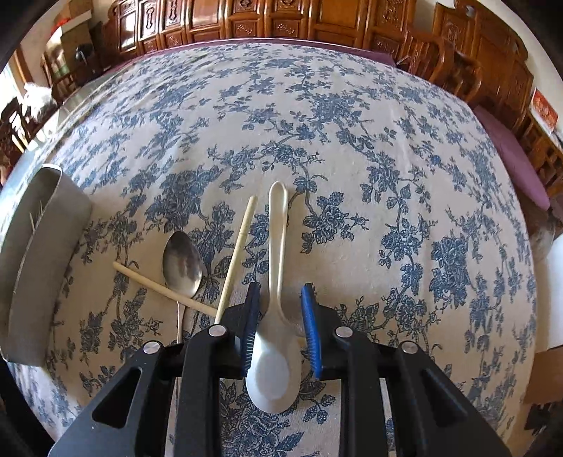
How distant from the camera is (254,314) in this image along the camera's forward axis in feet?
0.311

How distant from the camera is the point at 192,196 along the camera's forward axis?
161 millimetres

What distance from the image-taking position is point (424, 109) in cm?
24.1

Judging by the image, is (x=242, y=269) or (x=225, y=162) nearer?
(x=242, y=269)

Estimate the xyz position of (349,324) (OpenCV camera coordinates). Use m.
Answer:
(0.043, 0.054, 0.121)

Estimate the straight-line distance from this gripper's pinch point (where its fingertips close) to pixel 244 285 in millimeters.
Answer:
24

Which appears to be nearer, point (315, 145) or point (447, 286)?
point (447, 286)

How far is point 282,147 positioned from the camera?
18.3 cm

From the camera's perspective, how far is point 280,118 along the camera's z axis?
0.664 ft

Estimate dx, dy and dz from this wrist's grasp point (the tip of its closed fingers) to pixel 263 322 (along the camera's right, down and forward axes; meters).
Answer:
(-0.010, 0.011, -0.015)

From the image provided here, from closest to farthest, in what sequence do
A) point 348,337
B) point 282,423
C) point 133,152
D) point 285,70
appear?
1. point 348,337
2. point 282,423
3. point 133,152
4. point 285,70

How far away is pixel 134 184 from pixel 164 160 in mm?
38

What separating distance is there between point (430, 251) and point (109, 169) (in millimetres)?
327

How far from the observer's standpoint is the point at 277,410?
0.306ft

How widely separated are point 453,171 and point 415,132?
0.067 meters

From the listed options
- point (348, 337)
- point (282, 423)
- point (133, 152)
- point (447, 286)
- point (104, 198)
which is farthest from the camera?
point (133, 152)

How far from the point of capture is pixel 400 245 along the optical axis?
0.143 m

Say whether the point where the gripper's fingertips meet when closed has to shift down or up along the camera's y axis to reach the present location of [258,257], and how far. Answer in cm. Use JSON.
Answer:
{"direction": "up", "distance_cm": 2.3}

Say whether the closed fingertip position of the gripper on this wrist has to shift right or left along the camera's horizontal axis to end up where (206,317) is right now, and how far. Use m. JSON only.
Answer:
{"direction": "left", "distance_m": 0.047}

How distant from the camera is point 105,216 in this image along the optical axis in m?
0.154

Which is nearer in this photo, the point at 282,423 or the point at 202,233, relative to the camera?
the point at 282,423

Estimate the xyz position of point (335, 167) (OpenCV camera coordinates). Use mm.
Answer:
(47, -59, 173)

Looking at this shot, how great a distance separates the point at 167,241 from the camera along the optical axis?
0.133m

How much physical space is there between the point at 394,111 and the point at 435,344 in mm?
273

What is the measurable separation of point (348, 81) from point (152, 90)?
0.327 m

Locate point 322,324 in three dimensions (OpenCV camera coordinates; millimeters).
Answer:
(18, 36, 84)

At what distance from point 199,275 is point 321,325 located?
8.5 cm
